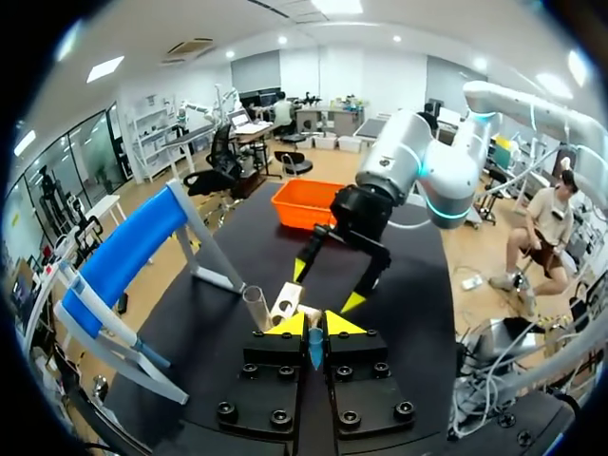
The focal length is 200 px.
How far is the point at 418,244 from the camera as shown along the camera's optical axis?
0.532 metres

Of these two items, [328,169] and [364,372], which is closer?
[364,372]

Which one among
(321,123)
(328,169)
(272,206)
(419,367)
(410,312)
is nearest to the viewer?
(419,367)

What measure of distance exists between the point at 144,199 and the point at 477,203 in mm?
5275

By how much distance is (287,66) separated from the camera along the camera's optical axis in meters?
3.756

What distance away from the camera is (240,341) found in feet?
1.111

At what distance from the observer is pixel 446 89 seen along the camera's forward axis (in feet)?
10.055

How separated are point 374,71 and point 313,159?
9.730 feet

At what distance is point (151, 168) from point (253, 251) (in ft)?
14.408

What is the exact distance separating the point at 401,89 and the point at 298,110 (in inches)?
100.94

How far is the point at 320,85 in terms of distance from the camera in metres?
3.957

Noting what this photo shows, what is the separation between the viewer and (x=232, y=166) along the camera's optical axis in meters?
1.625

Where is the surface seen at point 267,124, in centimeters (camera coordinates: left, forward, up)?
(54.0, 201.7, 130.1)

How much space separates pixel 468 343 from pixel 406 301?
36.30 inches

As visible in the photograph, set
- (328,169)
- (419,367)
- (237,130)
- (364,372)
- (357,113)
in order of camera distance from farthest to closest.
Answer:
(357,113) → (328,169) → (237,130) → (419,367) → (364,372)

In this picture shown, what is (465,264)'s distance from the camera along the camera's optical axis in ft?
4.669

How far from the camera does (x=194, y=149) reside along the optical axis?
4016 millimetres

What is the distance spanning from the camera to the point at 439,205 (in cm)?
31.1

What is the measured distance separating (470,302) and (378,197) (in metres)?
1.518

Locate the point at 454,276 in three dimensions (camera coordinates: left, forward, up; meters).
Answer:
(-1.144, 1.340, -0.318)

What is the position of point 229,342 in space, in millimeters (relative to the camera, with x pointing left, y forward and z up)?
(167, 335, -206)

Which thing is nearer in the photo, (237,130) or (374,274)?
(374,274)

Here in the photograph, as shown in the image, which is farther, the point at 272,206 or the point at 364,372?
the point at 272,206
